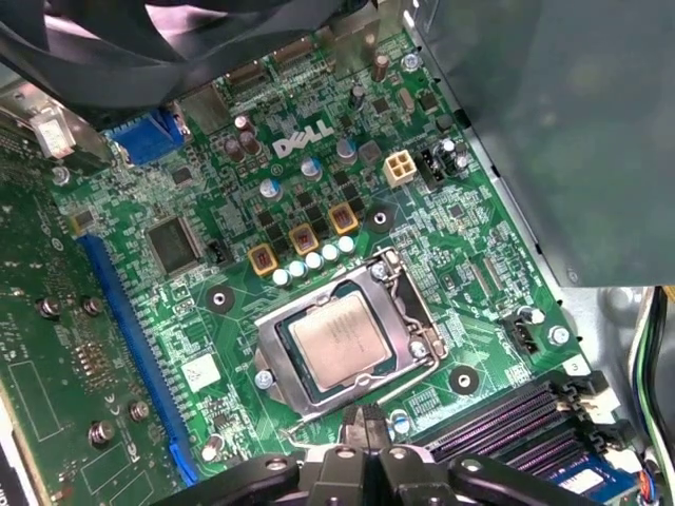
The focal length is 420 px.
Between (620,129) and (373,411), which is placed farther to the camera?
(373,411)

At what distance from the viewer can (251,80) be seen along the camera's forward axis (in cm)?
18.3

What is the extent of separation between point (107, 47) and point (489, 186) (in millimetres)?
147

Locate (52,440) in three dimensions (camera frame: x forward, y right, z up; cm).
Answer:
(10.7, -7.4, -4.7)

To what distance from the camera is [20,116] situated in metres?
0.156

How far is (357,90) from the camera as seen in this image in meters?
0.172

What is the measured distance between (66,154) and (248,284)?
0.279 ft

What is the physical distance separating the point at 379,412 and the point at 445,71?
5.89 inches

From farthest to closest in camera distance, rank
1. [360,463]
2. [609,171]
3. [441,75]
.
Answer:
[441,75] → [609,171] → [360,463]

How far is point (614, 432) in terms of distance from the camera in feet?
0.496

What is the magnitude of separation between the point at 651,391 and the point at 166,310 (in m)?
0.200

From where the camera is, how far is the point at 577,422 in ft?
0.534

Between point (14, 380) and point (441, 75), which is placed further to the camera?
point (441, 75)

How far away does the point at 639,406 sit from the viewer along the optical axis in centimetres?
16.6

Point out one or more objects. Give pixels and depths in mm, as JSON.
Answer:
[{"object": "board", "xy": [465, 264], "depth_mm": 177}, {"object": "cpu", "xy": [344, 337], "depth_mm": 168}, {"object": "socket", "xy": [393, 276], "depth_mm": 172}]

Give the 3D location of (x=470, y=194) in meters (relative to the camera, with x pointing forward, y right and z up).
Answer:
(0.179, 0.057, 0.027)

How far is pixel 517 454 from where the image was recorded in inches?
6.38

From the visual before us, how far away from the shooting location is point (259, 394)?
6.76 inches
